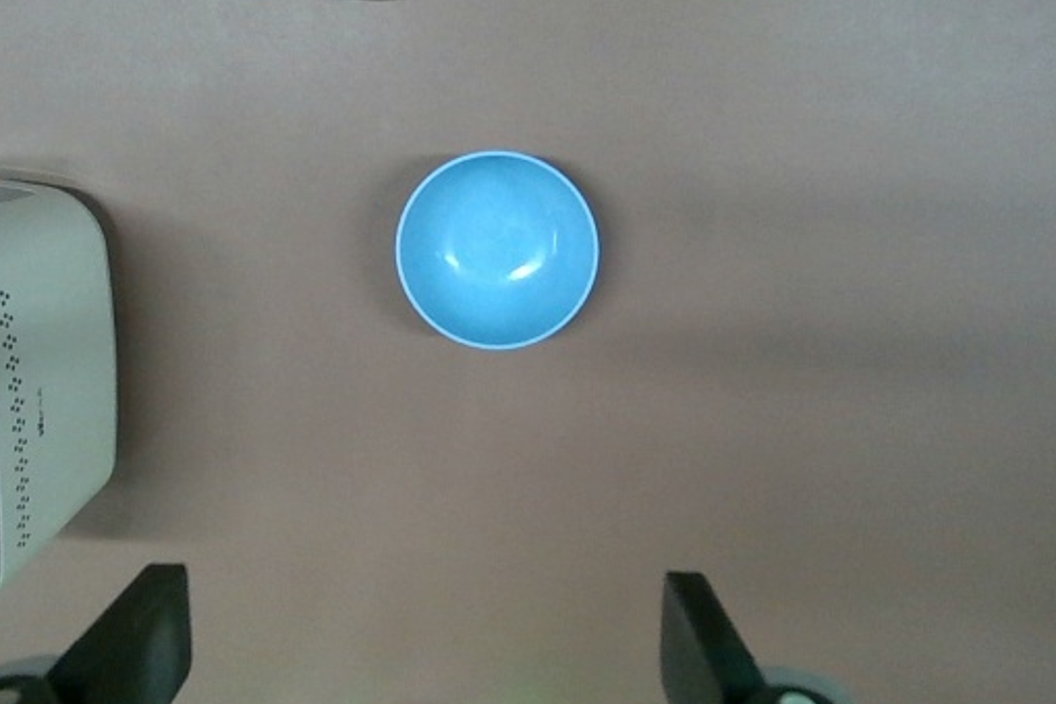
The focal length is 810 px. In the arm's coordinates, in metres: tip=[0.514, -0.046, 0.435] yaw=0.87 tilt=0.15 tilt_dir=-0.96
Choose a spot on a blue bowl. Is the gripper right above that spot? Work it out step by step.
Blue bowl: pixel (496, 229)
Spot straight below the gripper: (485, 260)
Gap right in the picture ≈ 0.010 m
Gap up in the picture ≈ 0.023 m
Picture right, in the arm's axes = (cos(yaw), sin(yaw)) = (cos(0.87), sin(0.87)) = (0.645, 0.764)
Picture up, in the arm's axes = (-sin(yaw), cos(yaw)) = (-0.764, 0.645)
Move = gap right · picture right + gap up · picture up = 0.010 · (0.645, 0.764) + 0.023 · (-0.764, 0.645) = (-0.011, 0.022) m
New position = tip + move = (0.514, -0.046) + (-0.011, 0.022) = (0.503, -0.024) m
Length of the move = √((-0.011)² + 0.022²) = 0.025 m
Lined up (within 0.02 m)? 0.025 ≥ 0.02, so no
